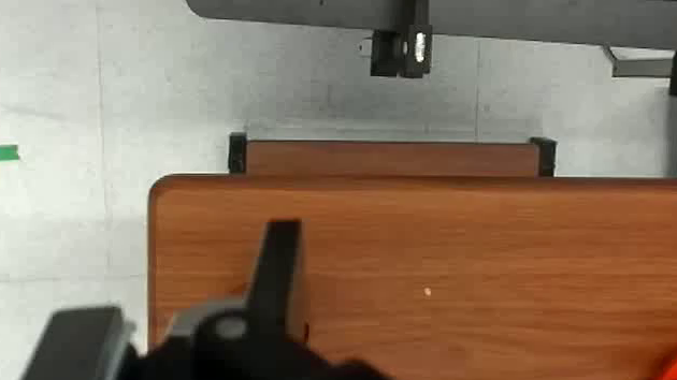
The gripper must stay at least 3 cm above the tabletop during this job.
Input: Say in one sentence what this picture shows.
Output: A black gripper is held over a brown wood-grain surface, with a pale floor and a dark grey surface beyond it.
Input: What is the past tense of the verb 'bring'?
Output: The past tense of 'bring' is 'brought'.
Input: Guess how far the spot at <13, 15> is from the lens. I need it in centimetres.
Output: 122
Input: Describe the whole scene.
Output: The camera looks down on a brown wood-grain tabletop with a rounded corner, and a blurry black gripper reaches in from the lower left. Just past the tabletop is a narrower brown board with black ends, and a dark grey surface runs along the top. The floor is pale, with a bit of green at the left edge, and something red shows in the bottom right corner.
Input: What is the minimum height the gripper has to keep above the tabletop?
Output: The gripper has to stay at least 3 cm above the tabletop.
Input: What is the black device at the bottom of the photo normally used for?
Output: Gripping and picking things up
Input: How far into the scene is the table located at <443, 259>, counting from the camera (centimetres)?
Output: 55
